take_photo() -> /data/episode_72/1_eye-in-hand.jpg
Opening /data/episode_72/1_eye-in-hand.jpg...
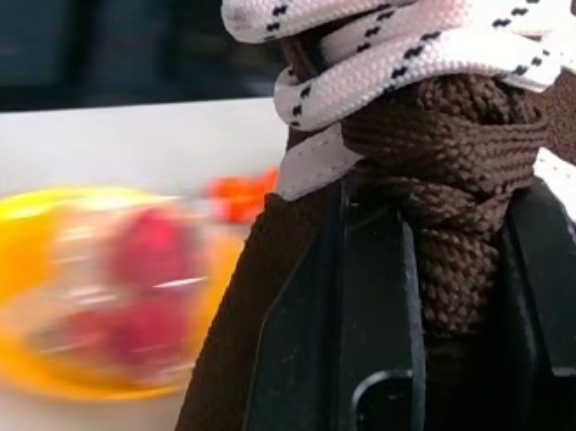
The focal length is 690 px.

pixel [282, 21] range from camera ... 7.9 centimetres
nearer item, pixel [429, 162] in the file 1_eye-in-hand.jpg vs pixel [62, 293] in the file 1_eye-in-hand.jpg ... pixel [429, 162] in the file 1_eye-in-hand.jpg
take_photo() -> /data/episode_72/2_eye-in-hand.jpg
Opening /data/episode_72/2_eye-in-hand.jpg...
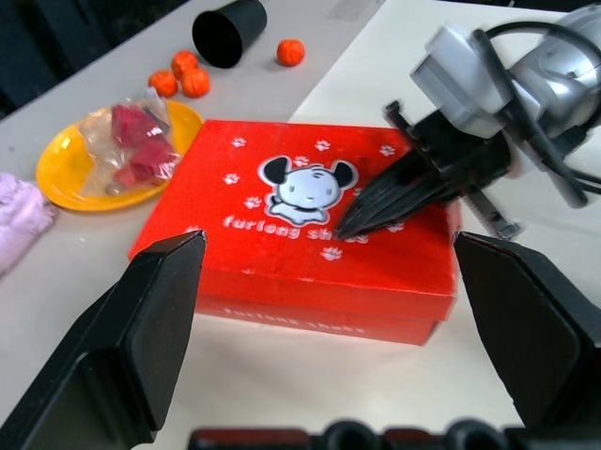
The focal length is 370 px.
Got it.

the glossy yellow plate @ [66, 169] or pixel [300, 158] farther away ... the glossy yellow plate @ [66, 169]
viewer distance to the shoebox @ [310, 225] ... 24.7 centimetres
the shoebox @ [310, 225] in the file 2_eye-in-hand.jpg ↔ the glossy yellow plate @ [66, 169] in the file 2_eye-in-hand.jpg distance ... 32.6 centimetres
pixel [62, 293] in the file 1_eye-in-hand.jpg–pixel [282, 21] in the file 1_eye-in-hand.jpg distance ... 38.0 centimetres
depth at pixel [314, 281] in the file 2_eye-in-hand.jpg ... 22.1 centimetres
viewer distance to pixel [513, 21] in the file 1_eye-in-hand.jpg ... 7.2 centimetres
